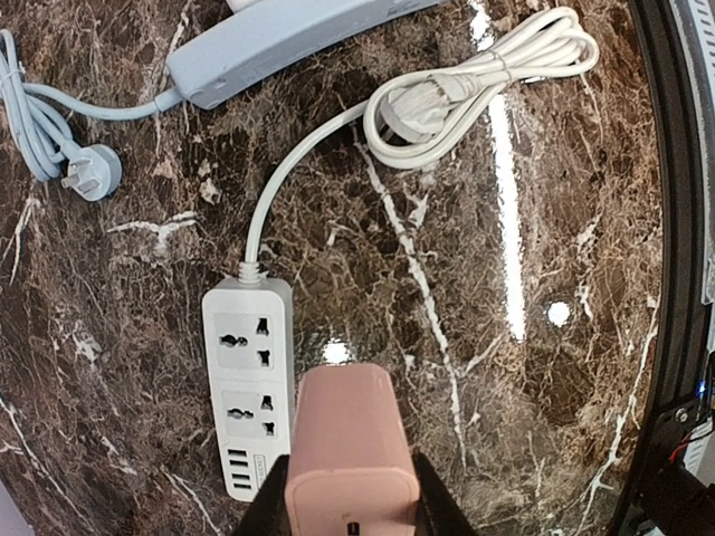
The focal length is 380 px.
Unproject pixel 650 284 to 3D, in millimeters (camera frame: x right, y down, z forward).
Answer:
(240, 12, 239)

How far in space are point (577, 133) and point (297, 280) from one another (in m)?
0.214

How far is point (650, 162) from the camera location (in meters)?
0.222

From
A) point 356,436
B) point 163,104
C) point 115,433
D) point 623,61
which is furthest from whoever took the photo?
point 115,433

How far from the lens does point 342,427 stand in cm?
7.9

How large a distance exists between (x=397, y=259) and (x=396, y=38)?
0.141 meters

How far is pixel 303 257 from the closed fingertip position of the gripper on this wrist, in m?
0.157

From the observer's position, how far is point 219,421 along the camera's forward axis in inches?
8.76

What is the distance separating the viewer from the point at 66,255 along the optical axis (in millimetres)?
232

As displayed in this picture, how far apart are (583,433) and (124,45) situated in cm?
46.7

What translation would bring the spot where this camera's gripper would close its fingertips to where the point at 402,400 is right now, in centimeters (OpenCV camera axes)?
(3.5, 3.6, 16.0)

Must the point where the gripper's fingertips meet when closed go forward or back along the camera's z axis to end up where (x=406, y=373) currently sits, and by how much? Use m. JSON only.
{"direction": "forward", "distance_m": 0.156}

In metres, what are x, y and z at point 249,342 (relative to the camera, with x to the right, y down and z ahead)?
(-0.056, 0.041, 0.212)

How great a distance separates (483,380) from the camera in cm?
25.0

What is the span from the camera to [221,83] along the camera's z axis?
0.584 ft

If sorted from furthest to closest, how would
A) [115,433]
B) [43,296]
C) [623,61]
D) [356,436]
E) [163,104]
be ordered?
[115,433], [43,296], [623,61], [163,104], [356,436]

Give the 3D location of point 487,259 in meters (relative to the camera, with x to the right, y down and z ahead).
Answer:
(0.089, -0.006, 0.235)

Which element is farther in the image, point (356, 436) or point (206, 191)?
point (206, 191)

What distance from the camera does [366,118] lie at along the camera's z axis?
7.47 inches

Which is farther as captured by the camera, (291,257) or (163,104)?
(291,257)

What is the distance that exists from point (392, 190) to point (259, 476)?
0.207 meters

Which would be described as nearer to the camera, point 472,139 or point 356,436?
point 356,436

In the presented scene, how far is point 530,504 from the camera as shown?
27.5 centimetres

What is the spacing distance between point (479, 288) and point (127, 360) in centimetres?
25.4

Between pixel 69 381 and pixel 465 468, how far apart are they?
32.9 cm

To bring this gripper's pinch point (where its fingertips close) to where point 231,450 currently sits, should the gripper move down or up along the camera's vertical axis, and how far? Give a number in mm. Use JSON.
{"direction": "down", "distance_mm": 65}

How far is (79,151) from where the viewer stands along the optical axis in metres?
0.196
